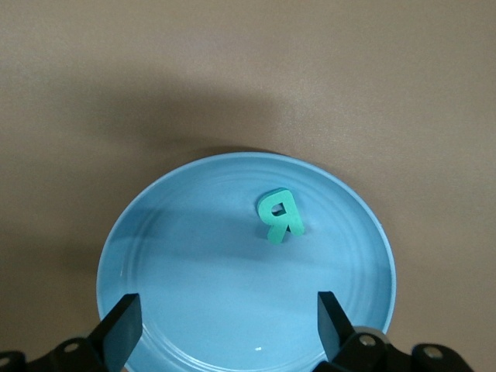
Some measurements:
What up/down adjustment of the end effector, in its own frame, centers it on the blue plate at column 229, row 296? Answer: 2.6 cm down
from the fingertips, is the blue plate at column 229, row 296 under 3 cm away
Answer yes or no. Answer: No
